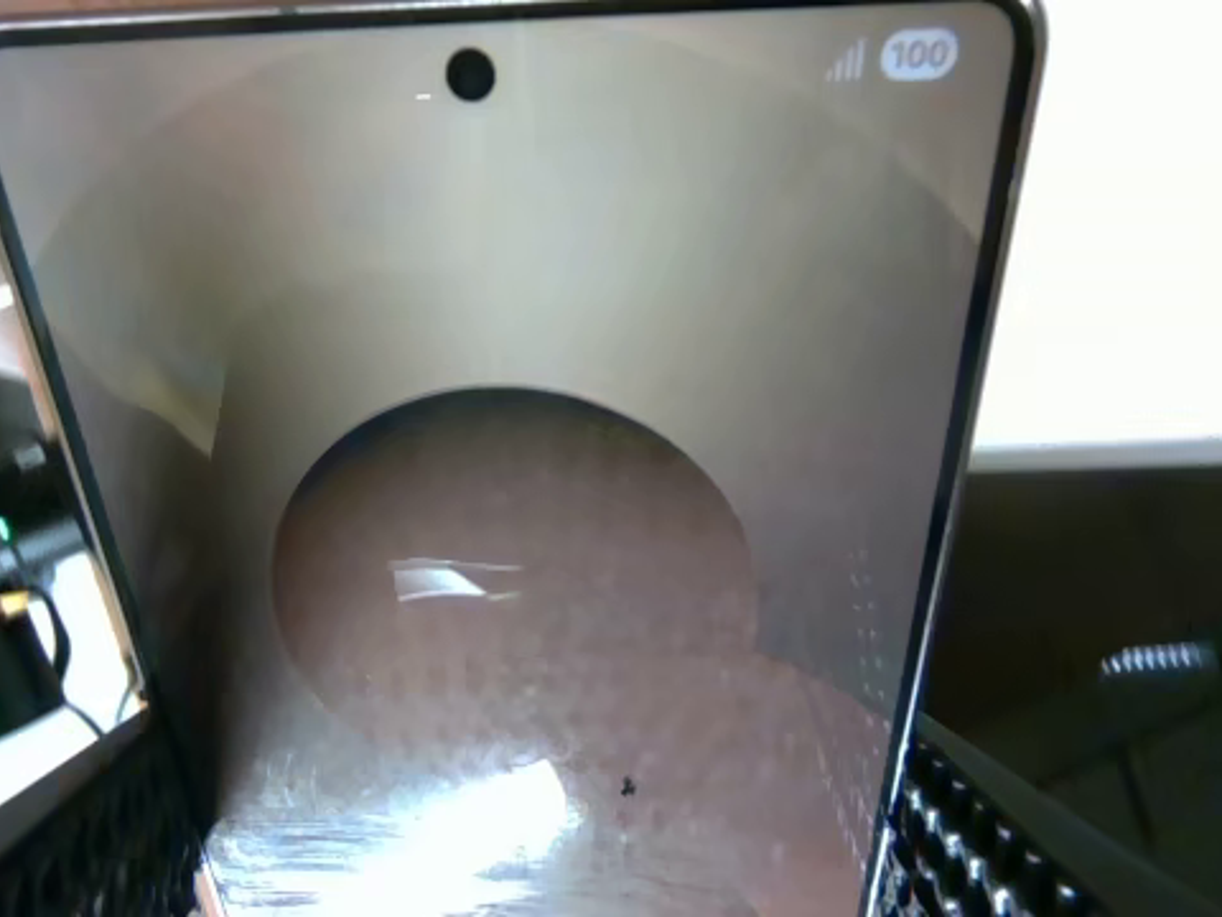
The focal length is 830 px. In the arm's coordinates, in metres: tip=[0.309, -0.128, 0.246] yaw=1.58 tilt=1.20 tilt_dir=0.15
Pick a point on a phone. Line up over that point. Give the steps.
Phone: at (510, 281)
Where the gripper would land: (546, 752)
Error right in the picture ≈ 0.014 m (measured in the arm's xy plane; from this camera angle, the point appears left of the landing spot)
Error up in the picture ≈ 0.023 m
Picture right, in the arm's axes = (cos(yaw), sin(yaw)) = (cos(1.58), sin(1.58)) = (-0.009, 1.000)
Picture up, in the arm's axes = (-sin(yaw), cos(yaw)) = (-1.000, -0.009)
Move = error right · picture right + error up · picture up = 0.014 · (-0.009, 1.000) + 0.023 · (-1.000, -0.009) = (-0.023, 0.014) m
Goal = tip + move = (0.309, -0.128) + (-0.023, 0.014) = (0.286, -0.114) m
Length of the move = √((-0.023)² + 0.014²) = 0.027 m
Lined up before moving (within 0.02 m)? 0.027 ≥ 0.02, so no
